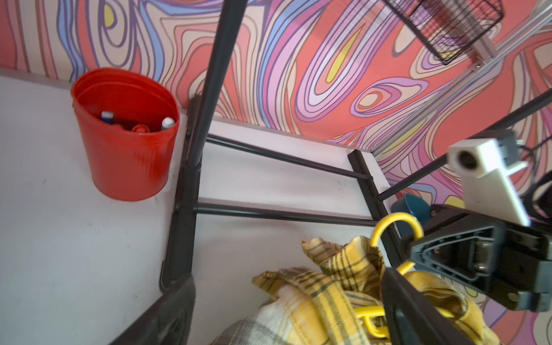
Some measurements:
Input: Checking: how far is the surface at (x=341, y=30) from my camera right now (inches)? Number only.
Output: 18.2
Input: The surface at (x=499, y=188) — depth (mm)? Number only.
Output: 191
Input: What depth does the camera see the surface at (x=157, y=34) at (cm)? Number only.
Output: 38.0
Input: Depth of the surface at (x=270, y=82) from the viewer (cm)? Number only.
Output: 52.3
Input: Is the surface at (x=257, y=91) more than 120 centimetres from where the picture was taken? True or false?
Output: false
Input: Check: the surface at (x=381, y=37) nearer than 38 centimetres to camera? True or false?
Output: false
